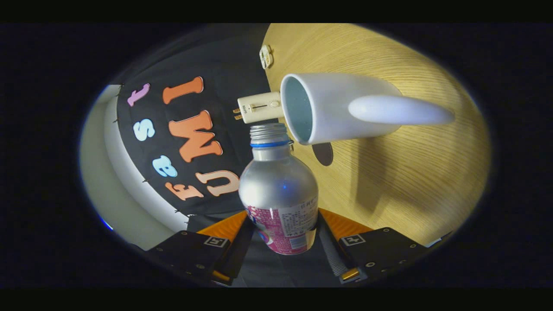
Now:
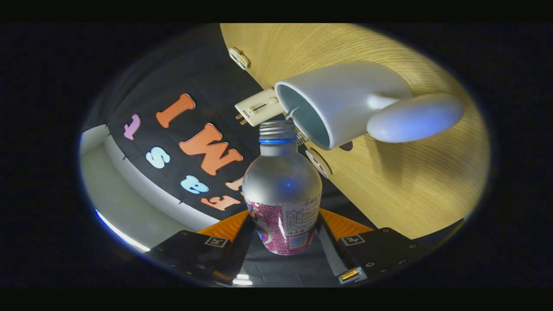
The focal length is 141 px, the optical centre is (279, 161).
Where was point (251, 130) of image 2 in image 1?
[242, 127]
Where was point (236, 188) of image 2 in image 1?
[204, 181]
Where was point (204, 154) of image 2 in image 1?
[187, 139]
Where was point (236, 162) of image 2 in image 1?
[214, 155]
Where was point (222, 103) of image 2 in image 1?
[227, 95]
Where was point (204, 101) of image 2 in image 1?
[212, 89]
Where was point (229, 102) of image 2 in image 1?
[234, 95]
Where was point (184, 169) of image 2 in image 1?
[162, 148]
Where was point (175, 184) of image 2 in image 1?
[147, 161]
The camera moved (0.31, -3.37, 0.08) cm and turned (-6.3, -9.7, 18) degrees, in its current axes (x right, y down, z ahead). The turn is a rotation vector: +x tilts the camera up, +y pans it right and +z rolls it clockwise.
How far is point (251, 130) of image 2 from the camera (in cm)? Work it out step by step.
Same point in image 1: (242, 127)
Lens distortion: too large to triangulate
Depth ≈ 88.6 cm
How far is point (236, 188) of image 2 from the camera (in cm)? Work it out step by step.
Same point in image 1: (204, 181)
Lens distortion: too large to triangulate
Depth ≈ 116.8 cm
